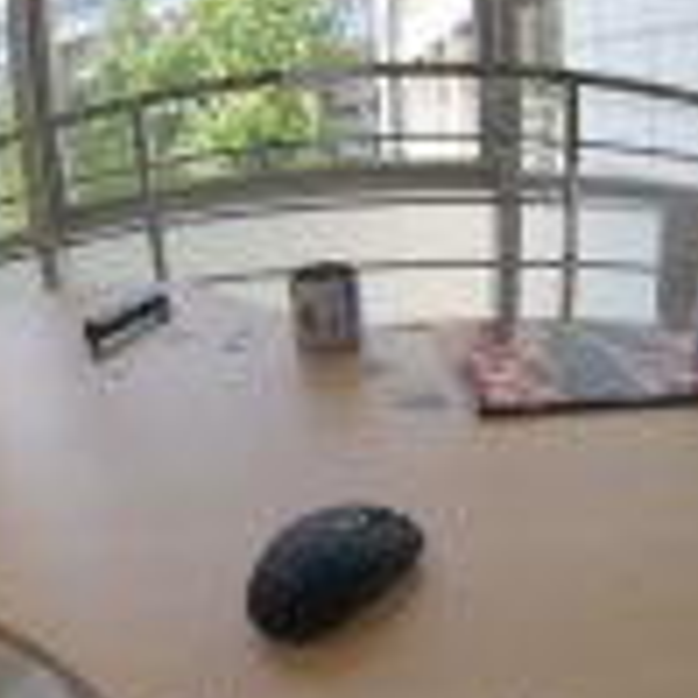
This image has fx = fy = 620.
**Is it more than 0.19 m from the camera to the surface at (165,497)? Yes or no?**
Yes.

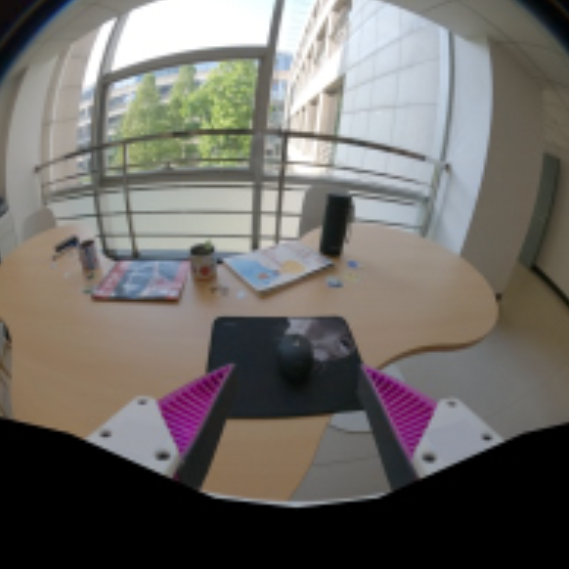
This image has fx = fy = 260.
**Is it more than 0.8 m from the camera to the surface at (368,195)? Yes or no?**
Yes.

